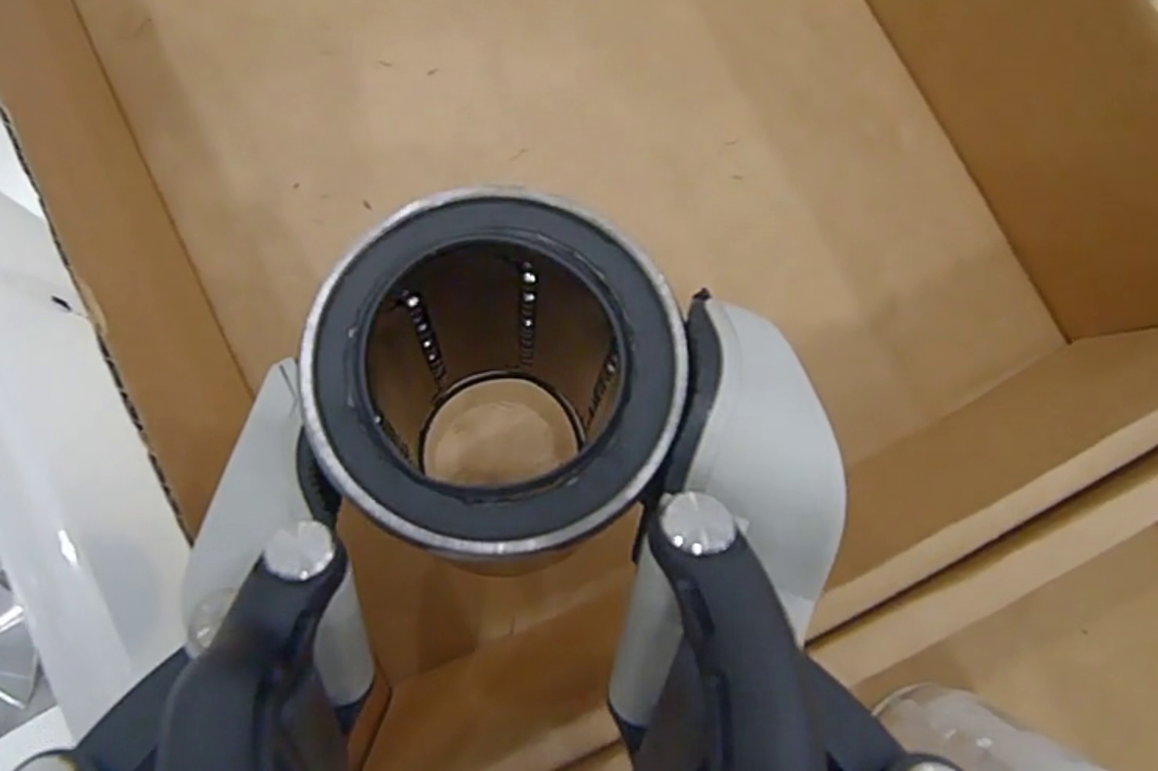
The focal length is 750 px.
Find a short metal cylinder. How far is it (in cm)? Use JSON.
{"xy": [477, 433], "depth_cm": 19.2}
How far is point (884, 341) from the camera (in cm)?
19.4
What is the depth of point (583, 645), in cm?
15.8
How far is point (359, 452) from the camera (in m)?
0.101
